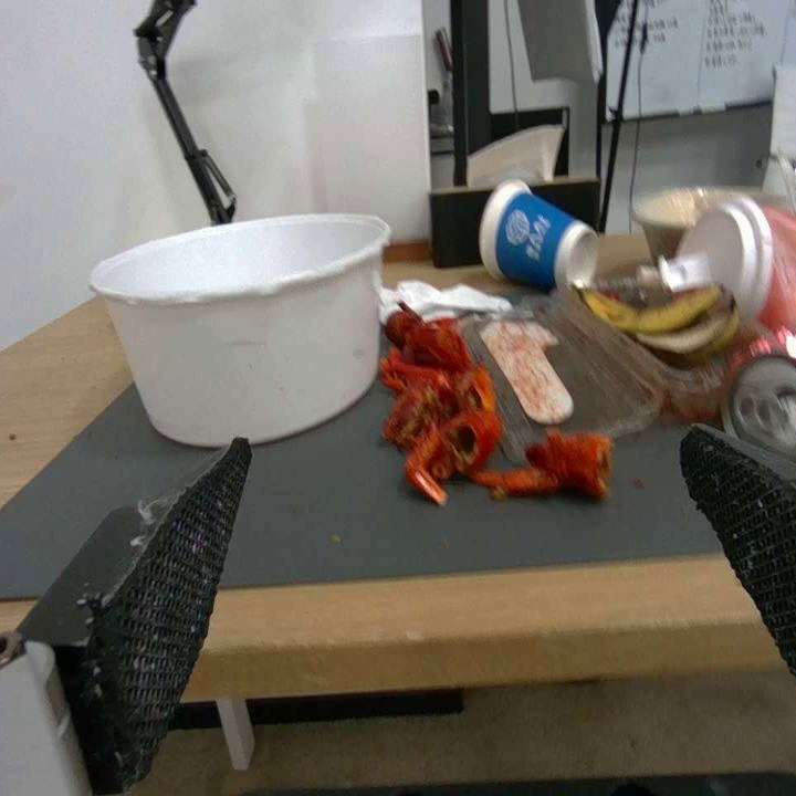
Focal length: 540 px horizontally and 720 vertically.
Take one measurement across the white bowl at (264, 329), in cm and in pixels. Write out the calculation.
Physical span: about 17.3 cm
Opposite edges: (125, 352), (377, 312)
Span in pixels = sqrt((377 - 125)^2 + (352 - 312)^2) = 255 px
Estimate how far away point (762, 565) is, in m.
0.098
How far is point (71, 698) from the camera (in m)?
0.073
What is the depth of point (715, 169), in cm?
274.7
